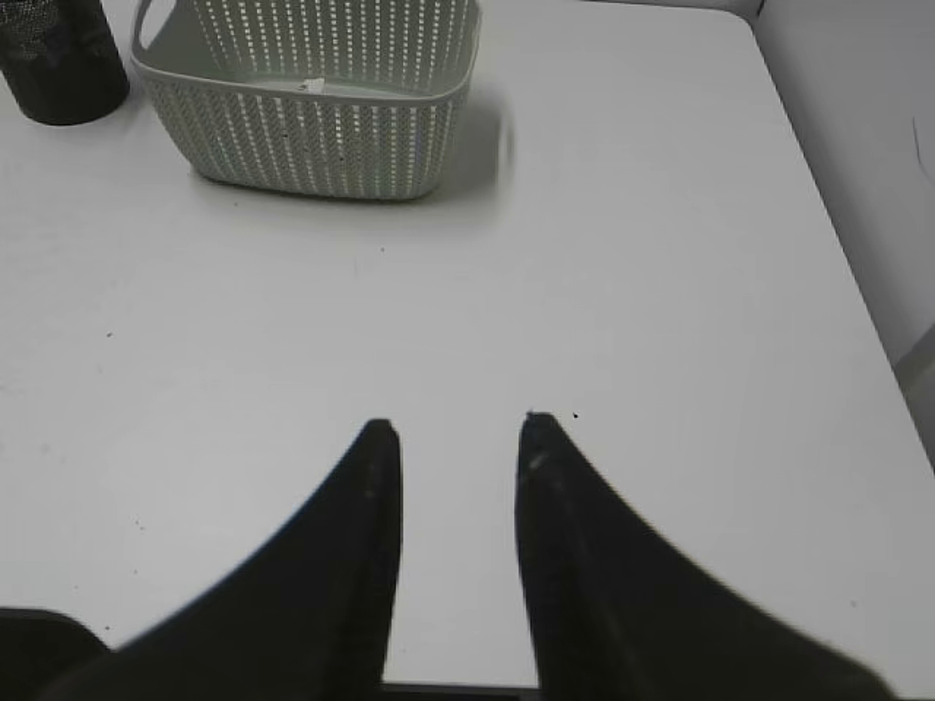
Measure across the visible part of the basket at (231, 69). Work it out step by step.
Real span ≈ 18.5 cm
Edges: (152, 99), (465, 99)
Span in pixels = 465 - 152 = 313 px
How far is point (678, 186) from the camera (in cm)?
51.6
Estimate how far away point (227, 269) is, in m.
0.441
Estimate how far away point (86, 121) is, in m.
0.516
